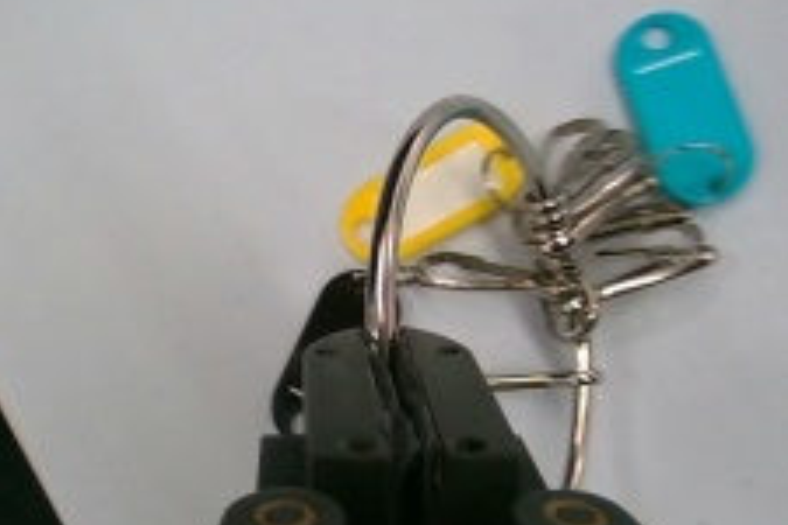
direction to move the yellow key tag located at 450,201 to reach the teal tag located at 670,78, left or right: right
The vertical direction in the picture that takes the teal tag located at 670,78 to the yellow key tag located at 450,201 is down.
